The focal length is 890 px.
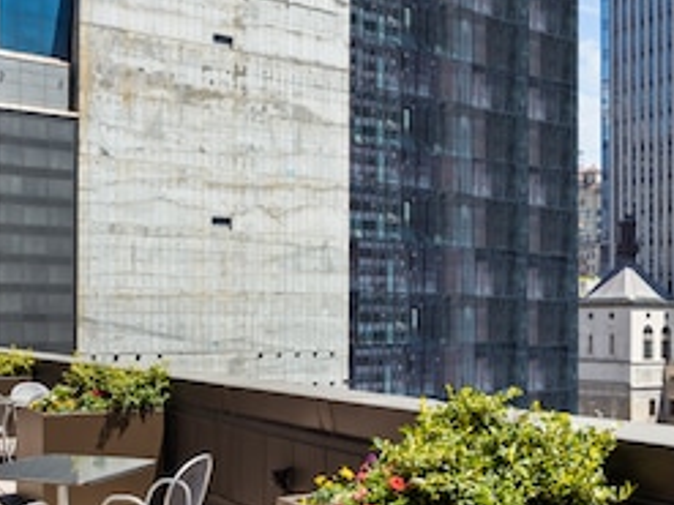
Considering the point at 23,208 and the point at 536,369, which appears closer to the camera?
the point at 23,208

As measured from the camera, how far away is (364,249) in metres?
56.3

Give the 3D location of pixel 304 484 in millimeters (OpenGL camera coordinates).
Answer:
(-247, -1796, -6839)

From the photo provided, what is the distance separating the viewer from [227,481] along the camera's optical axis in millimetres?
7996

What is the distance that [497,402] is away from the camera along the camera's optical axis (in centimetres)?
441

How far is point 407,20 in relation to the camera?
59963 millimetres

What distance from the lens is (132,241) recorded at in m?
46.2

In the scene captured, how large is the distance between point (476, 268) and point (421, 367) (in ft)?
26.3

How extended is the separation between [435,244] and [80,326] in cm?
2480

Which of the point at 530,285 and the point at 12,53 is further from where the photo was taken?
the point at 530,285

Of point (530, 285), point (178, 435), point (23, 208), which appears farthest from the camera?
point (530, 285)

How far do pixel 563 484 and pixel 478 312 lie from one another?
190 feet

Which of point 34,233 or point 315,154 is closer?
point 34,233

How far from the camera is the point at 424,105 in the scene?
60173mm

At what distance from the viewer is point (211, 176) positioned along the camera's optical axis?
160 ft

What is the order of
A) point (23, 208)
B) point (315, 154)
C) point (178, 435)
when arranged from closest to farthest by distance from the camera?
1. point (178, 435)
2. point (23, 208)
3. point (315, 154)

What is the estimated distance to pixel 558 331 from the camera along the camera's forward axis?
64839 mm

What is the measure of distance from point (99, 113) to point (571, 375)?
127ft

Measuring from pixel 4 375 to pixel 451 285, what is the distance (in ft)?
156

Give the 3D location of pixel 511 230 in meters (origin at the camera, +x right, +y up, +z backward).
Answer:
(12.46, 1.51, -62.91)

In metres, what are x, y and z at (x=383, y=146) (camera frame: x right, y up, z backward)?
(3.06, 6.82, -57.75)

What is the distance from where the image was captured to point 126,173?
4637cm

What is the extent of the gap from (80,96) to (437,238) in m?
25.2
